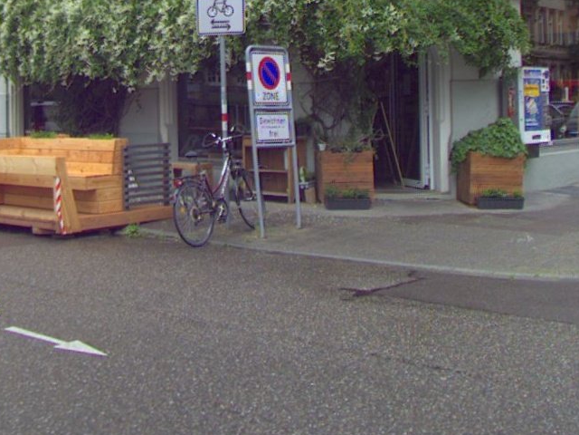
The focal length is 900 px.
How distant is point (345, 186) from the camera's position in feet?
40.2

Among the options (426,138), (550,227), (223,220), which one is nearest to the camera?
(223,220)

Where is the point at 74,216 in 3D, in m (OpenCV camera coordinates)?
(-2.46, 0.03, 10.29)

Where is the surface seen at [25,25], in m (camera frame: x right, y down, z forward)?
(-4.33, -3.02, 14.35)

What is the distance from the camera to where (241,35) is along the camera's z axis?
11947mm

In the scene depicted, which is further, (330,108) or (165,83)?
(165,83)

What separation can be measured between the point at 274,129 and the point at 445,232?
2.11 m

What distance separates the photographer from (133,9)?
522 inches

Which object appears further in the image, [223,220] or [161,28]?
[161,28]

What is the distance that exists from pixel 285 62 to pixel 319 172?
1.59 metres

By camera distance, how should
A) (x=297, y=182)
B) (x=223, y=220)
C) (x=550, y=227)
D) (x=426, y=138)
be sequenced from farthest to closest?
(x=426, y=138), (x=297, y=182), (x=550, y=227), (x=223, y=220)

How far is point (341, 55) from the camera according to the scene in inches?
456

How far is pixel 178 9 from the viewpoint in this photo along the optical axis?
12776mm

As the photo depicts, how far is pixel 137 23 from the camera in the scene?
13.3 meters

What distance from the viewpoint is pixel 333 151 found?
40.3 ft

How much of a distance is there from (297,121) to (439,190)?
2.13 metres

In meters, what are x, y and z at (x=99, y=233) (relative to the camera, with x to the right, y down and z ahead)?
(-2.25, 0.22, 10.70)

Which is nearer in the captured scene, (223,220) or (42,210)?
(223,220)

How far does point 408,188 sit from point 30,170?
220 inches

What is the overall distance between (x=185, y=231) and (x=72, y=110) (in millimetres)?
6012

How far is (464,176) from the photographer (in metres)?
13.2

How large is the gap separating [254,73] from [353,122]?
9.16 ft

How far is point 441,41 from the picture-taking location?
43.0 feet
